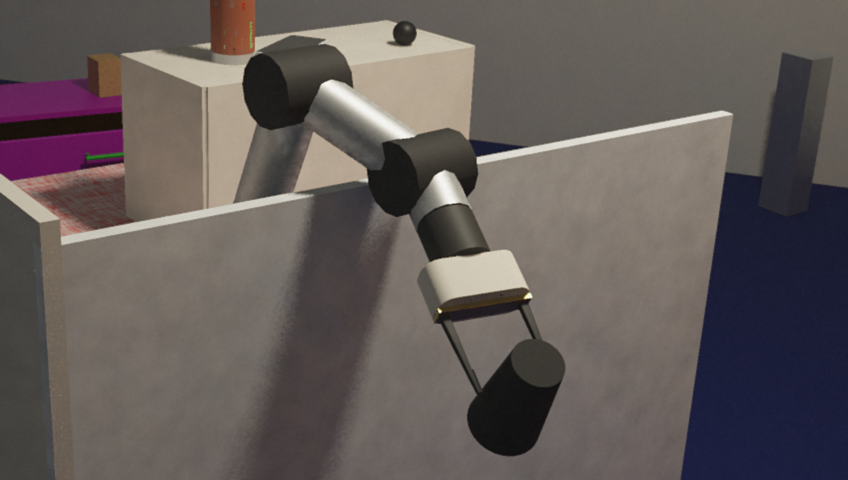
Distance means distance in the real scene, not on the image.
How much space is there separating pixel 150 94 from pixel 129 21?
3.661 meters

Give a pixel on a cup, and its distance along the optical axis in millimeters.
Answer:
(517, 399), 1196 millimeters

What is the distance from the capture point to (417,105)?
6.744 ft

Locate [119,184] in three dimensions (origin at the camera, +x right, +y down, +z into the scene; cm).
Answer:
(-51.7, -9.4, 215.8)

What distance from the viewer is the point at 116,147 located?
9.995 feet

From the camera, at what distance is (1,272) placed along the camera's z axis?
130.6 centimetres

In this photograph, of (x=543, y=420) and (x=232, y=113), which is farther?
(x=232, y=113)

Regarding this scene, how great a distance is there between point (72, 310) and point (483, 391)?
0.409 m

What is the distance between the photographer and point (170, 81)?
1832 mm

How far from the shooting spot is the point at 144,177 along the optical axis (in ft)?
6.394

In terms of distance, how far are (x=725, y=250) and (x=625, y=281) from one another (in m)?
2.472

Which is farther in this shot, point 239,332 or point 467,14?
point 467,14

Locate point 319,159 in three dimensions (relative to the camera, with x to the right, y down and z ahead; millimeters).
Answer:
(-160, -123, 1951)

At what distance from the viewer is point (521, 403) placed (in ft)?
3.928

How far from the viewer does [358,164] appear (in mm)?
2009

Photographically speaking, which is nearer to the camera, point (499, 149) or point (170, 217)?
point (170, 217)

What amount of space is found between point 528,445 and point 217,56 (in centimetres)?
90.2

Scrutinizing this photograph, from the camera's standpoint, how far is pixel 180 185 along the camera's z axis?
1.872m
